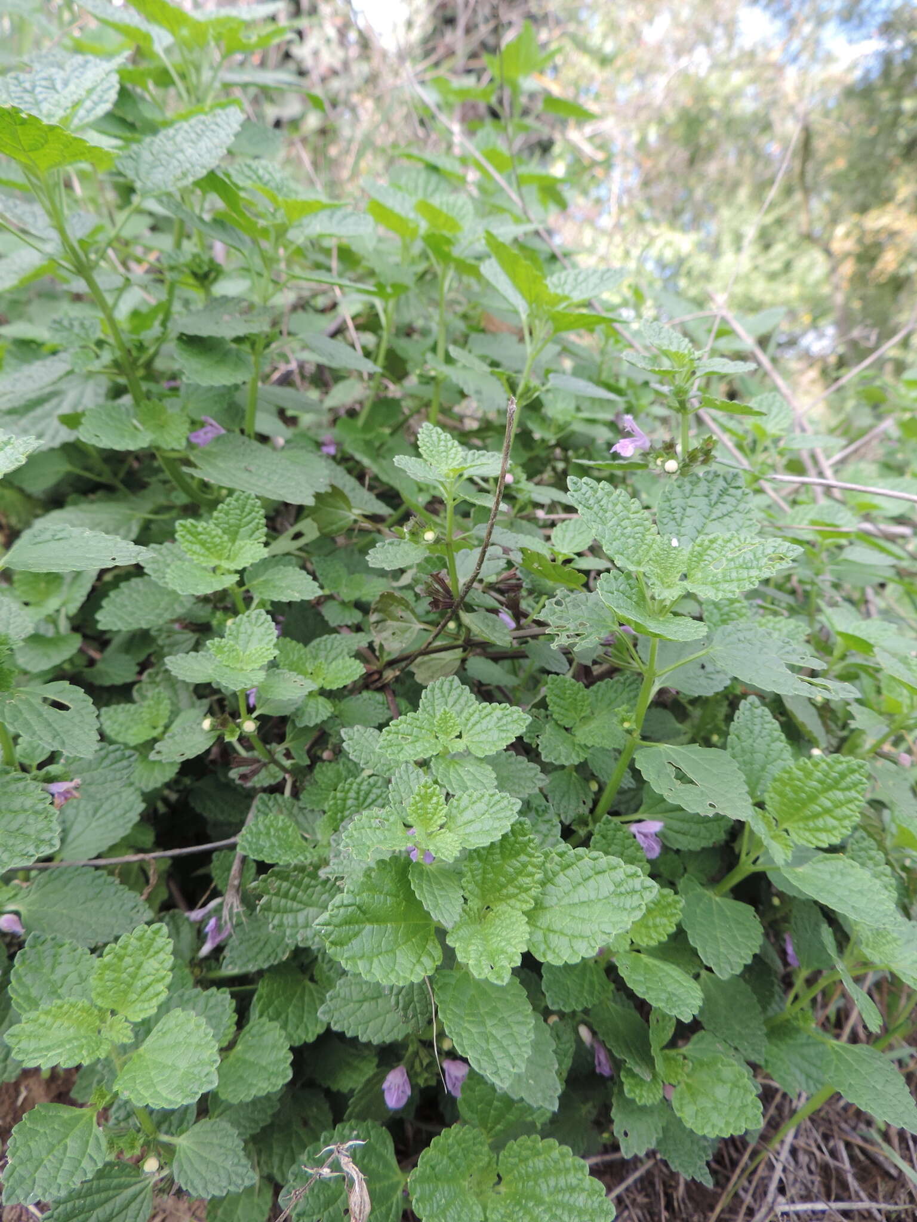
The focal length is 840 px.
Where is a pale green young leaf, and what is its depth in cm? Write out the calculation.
Location: (584, 903)
Endpoints: (529, 947), (633, 866)
Span in the image = sqrt((633 - 529)**2 + (947 - 866)**2) = 132 px
Real span ~ 4.0 cm
Distance = focal length * real span / span in the image = 840 * 4.0 / 132 = 25.5 cm
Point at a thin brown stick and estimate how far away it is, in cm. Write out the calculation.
Location: (485, 544)
Endpoints: (389, 678), (514, 400)
Span in the image = sqrt((514 - 389)**2 + (678 - 400)**2) = 305 px
Real span ~ 11.6 cm
Distance = focal length * real span / span in the image = 840 * 11.6 / 305 = 31.9 cm
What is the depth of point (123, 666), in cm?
38.9
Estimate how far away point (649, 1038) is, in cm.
31.0
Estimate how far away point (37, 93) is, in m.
0.33
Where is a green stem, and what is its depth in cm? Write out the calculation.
Location: (633, 737)
Endpoints: (594, 825), (658, 642)
Span in the image = sqrt((658 - 594)**2 + (825 - 642)**2) = 194 px
Real span ~ 7.0 cm
Distance = focal length * real span / span in the image = 840 * 7.0 / 194 = 30.3 cm
